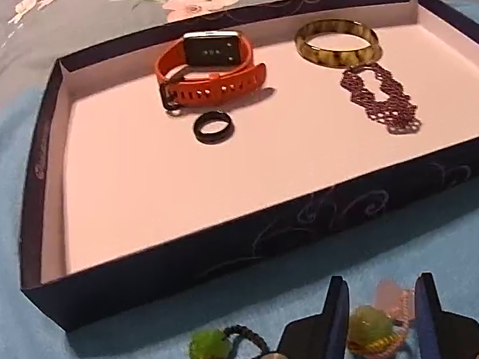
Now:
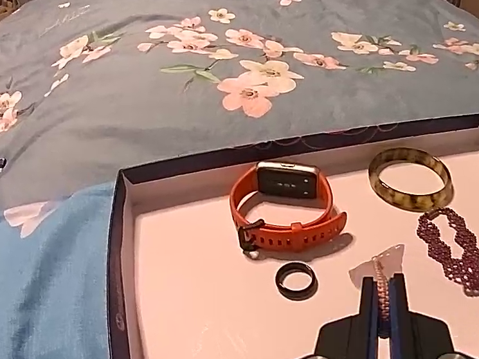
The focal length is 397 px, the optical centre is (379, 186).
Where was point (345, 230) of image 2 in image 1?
[267, 84]
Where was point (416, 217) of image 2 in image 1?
[340, 71]
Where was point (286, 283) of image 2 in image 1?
[203, 130]
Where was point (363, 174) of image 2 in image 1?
[290, 43]
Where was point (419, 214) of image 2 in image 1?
[343, 69]
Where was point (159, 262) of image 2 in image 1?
[89, 132]
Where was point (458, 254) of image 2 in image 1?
[382, 99]
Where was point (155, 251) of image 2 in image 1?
[86, 125]
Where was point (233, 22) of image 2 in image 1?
out of view
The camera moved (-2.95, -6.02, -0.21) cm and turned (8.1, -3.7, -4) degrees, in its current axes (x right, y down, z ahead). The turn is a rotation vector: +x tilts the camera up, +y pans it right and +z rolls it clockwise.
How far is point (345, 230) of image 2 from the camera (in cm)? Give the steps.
In image 1: (267, 84)
Lens distortion: too large to triangulate
Depth ~ 24.8 cm
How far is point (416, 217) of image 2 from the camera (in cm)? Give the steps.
In image 1: (340, 71)
Lens distortion: small
With the camera's turn undone = (340, 71) rotated by (-8.1, 3.7, 4) degrees = (372, 129)
Shift in y = 129 - 217 = -88 px
Pixels from centre = 129 - 186 = -57 px
Depth = (focal length * move down - pixels from centre * move ahead) / shift = (397 * (-6.02) - (-57) * (-0.21)) / (-88) = (-2389.94 - 11.97) / (-88) = -2401.91 / (-88) = 27.3 cm
